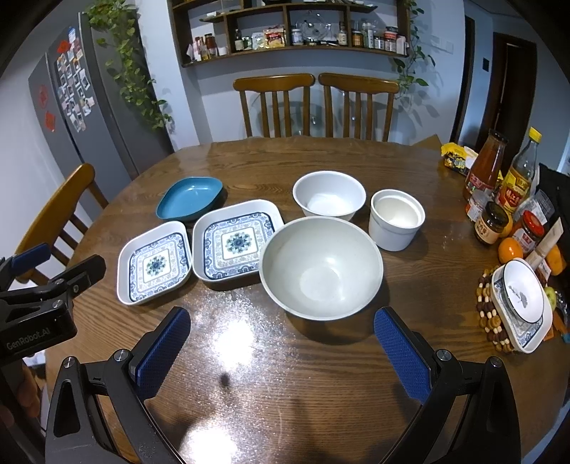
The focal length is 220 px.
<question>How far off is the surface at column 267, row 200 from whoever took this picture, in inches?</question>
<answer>16.2 in</answer>
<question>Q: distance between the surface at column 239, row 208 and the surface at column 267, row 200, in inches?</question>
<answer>2.4 in</answer>
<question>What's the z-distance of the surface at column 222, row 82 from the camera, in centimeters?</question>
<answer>109.0 cm</answer>
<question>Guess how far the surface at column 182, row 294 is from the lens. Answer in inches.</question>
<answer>11.5 in</answer>
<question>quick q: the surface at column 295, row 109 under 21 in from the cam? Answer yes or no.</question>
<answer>no</answer>
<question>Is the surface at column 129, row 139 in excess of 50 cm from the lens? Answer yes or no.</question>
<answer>yes</answer>
